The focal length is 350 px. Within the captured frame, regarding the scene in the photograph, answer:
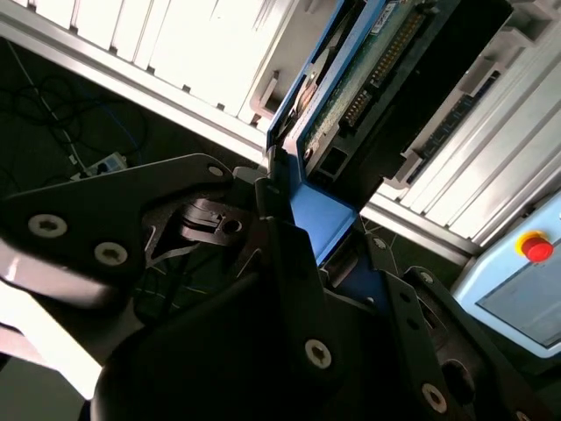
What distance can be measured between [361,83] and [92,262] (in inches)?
3.86

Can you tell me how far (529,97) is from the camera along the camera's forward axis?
14.31 inches

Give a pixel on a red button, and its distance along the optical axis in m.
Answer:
(534,247), 0.393 m

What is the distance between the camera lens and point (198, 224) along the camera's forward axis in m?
0.106

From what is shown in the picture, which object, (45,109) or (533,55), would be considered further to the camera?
(45,109)

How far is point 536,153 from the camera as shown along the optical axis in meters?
0.394

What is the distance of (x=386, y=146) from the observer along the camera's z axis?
11.5 centimetres

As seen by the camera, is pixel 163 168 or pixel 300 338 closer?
pixel 300 338

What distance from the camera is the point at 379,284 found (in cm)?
10.1

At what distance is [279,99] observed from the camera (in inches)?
13.98

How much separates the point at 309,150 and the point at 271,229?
56mm

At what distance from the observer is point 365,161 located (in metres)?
0.118

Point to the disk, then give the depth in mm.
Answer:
(351, 92), 124 mm

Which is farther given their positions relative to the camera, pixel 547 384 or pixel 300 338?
pixel 547 384

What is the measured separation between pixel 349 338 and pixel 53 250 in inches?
2.56

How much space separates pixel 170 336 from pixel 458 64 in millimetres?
106

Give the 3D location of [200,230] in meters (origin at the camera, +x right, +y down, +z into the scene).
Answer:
(-0.024, 0.007, 0.107)

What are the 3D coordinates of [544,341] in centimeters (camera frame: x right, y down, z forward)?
(38.6, 19.3, 49.9)

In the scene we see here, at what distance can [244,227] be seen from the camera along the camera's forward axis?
0.113m
